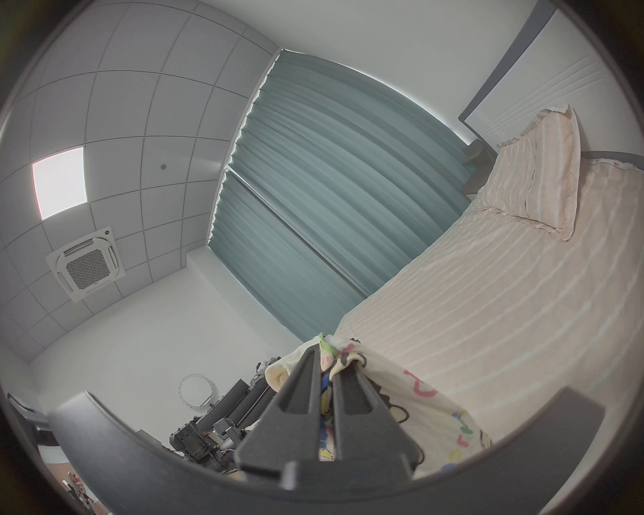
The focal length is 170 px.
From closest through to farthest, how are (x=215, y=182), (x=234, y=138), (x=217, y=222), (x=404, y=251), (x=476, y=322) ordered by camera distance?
(x=476, y=322), (x=404, y=251), (x=234, y=138), (x=215, y=182), (x=217, y=222)

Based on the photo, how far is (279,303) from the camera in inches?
102.31

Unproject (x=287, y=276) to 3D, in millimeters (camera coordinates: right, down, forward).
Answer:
(-464, 262, 2322)

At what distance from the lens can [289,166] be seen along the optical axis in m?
1.737

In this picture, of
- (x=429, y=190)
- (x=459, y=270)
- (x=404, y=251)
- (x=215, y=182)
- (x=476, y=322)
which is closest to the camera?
(x=476, y=322)

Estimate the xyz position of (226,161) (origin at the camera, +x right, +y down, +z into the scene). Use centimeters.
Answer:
(-132.7, -133.6, 202.9)

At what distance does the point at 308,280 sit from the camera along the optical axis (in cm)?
219.7

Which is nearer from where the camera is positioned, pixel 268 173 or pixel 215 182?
pixel 268 173

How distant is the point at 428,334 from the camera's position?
56.0cm

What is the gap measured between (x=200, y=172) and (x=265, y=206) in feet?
3.365

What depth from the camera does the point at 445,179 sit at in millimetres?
1221

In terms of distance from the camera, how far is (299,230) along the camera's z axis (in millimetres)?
1953

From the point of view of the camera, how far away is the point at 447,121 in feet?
3.166

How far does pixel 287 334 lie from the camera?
2693 millimetres

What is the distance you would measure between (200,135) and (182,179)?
1.907 feet

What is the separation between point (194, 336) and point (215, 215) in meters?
1.963

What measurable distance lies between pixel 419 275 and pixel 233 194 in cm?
246.4

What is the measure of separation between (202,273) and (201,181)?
1475mm

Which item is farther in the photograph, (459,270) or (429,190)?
(429,190)

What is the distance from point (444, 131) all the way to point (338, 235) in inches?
55.60

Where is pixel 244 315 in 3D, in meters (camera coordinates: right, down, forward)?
(-1.221, 0.914, 2.506)

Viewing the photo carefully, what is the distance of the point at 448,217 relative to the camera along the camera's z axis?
4.265 feet

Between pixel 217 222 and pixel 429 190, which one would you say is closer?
pixel 429 190
